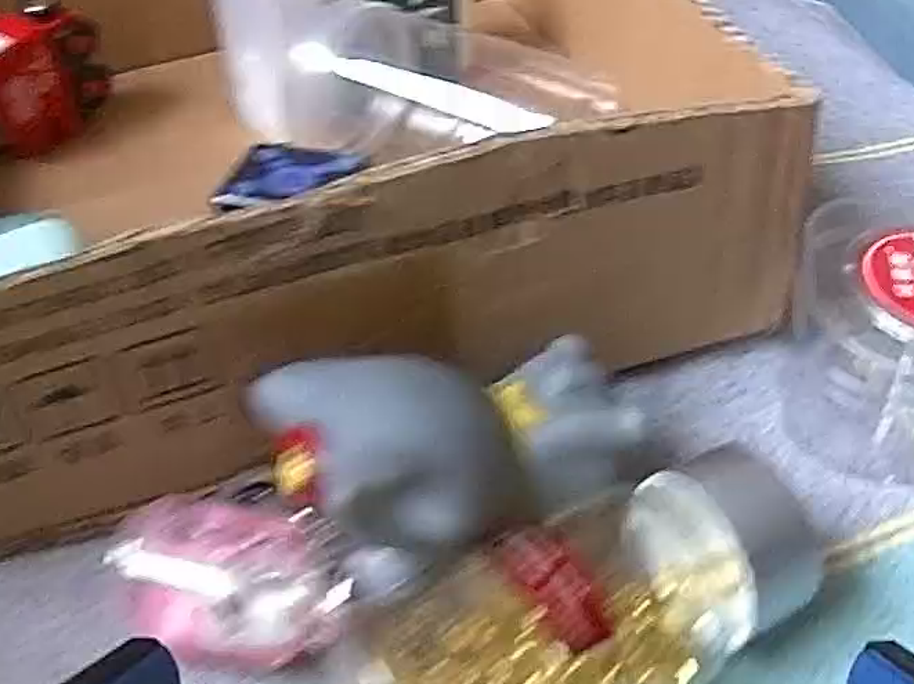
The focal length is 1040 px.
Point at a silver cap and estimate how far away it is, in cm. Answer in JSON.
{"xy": [768, 535], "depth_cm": 19.3}
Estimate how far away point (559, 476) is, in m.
0.214
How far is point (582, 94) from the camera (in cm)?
29.1
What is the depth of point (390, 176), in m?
0.206
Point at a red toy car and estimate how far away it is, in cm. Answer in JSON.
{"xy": [26, 93], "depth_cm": 32.3}
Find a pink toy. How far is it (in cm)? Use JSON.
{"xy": [230, 599], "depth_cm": 20.1}
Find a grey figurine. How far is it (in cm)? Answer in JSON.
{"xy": [427, 445], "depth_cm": 19.4}
